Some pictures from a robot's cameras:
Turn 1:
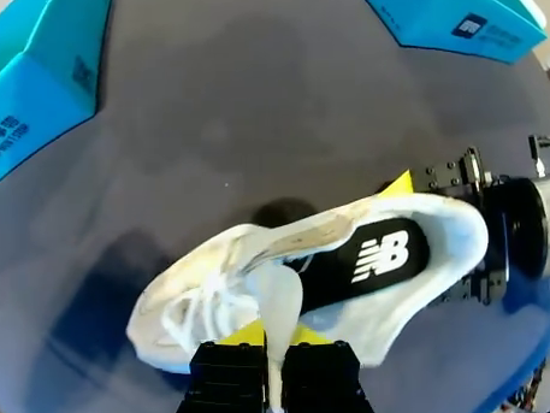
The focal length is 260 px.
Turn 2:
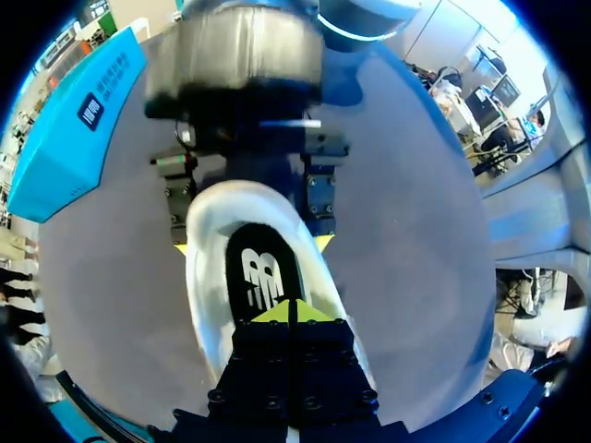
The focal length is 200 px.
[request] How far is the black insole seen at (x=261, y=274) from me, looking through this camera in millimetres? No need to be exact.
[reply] 138 mm
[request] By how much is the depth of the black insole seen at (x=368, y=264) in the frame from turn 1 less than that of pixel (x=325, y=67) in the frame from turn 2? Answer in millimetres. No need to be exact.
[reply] 59 mm
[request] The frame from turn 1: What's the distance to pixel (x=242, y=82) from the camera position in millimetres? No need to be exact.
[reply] 252 mm
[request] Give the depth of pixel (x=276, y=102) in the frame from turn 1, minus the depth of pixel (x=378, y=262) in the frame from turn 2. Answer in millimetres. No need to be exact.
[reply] 56 mm
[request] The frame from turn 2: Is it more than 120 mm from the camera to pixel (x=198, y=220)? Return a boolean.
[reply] false
